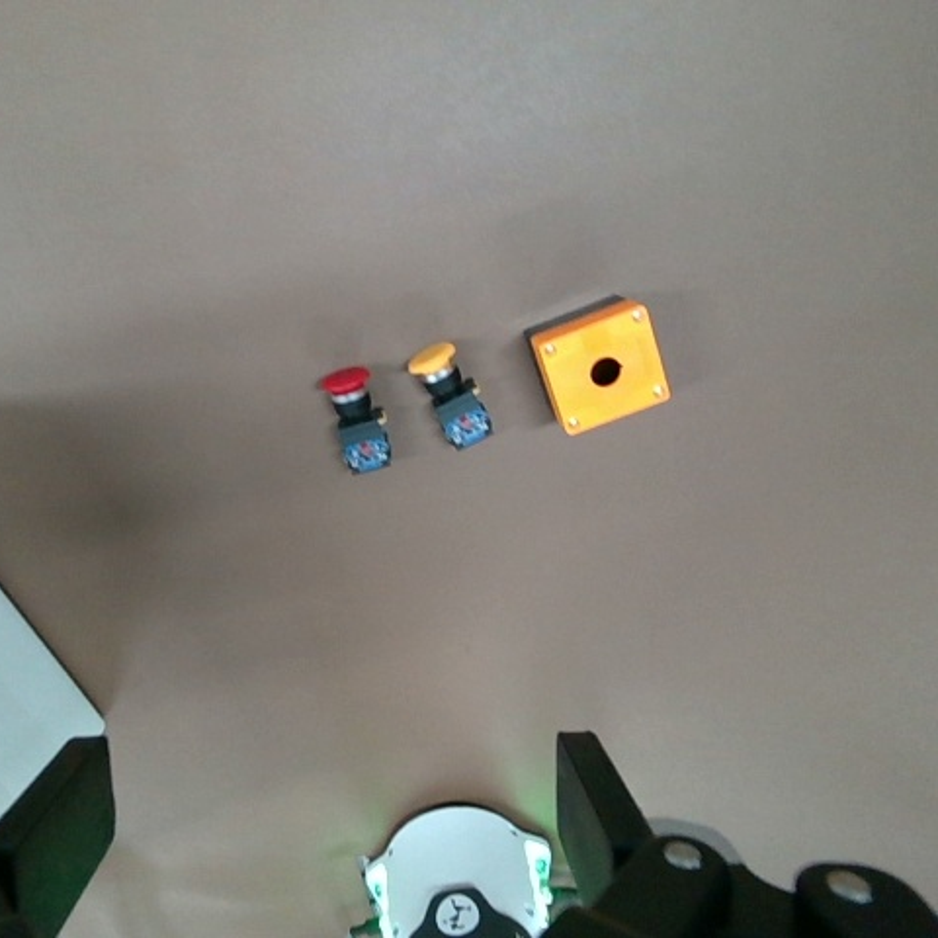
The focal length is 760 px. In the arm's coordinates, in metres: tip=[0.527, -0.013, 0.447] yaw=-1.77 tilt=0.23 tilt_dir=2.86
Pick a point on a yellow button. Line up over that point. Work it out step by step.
Yellow button: at (432, 360)
Where the gripper would land: (374, 353)
Error right in the picture ≈ 0.043 m
Error up in the picture ≈ -0.001 m
Picture right, in the arm's axes = (cos(yaw), sin(yaw)) = (cos(-1.77), sin(-1.77)) = (-0.198, -0.980)
Picture up, in the arm's axes = (-sin(yaw), cos(yaw)) = (0.980, -0.198)
Move = error right * picture right + error up * picture up = 0.043 * (-0.198, -0.980) + (-0.001) * (0.980, -0.198) = (-0.009, -0.042) m
New position = tip + move = (0.527, -0.013) + (-0.009, -0.042) = (0.518, -0.055) m
Distance to move = sqrt((-0.009)^2 + (-0.042)^2) = 0.043 m
Lined up before the move (within 0.02 m)? 0.043 >= 0.02, so no
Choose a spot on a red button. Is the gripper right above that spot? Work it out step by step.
Red button: at (342, 382)
Where the gripper would land: (374, 353)
Error right in the picture ≈ -0.023 m
Error up in the picture ≈ -0.018 m
Picture right, in the arm's axes = (cos(yaw), sin(yaw)) = (cos(-1.77), sin(-1.77)) = (-0.198, -0.980)
Picture up, in the arm's axes = (-sin(yaw), cos(yaw)) = (0.980, -0.198)
Move = error right * picture right + error up * picture up = -0.023 * (-0.198, -0.980) + (-0.018) * (0.980, -0.198) = (-0.013, 0.026) m
New position = tip + move = (0.527, -0.013) + (-0.013, 0.026) = (0.514, 0.013) m
Distance to move = sqrt((-0.013)^2 + 0.026^2) = 0.029 m
Lined up (within 0.02 m)? 0.029 >= 0.02, so no
